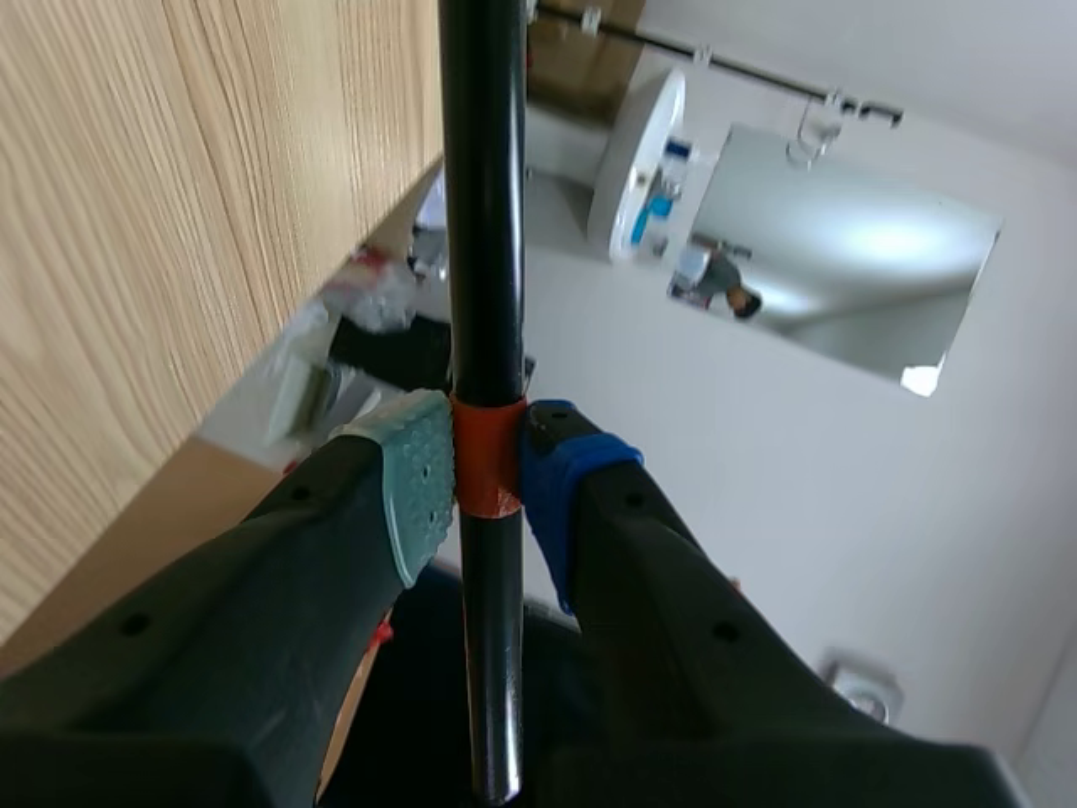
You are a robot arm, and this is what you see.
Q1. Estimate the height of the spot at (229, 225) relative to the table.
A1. 0.000 m.

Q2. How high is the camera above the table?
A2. 0.163 m.

